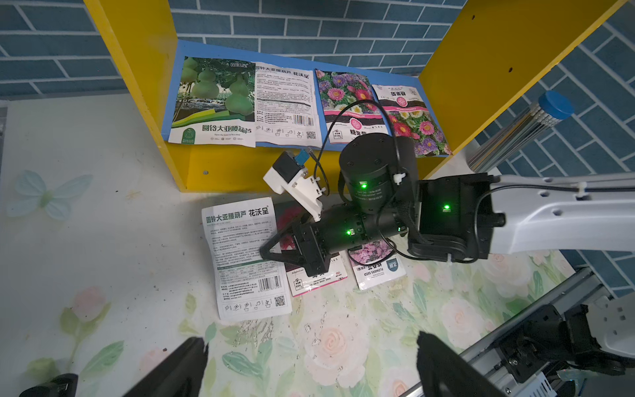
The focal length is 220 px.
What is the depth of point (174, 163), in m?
0.351
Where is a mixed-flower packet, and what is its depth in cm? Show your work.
Pixel: (411, 120)
Endpoints: (390, 85), (432, 155)
Span in pixels = sqrt((432 - 390)^2 + (155 - 85)^2) = 82 px
Physical span ≈ 16.8 cm
Depth = focal length * physical span / span in pixels = 220 * 16.8 / 82 = 45.1 cm
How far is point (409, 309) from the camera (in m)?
0.429
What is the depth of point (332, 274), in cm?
42.1
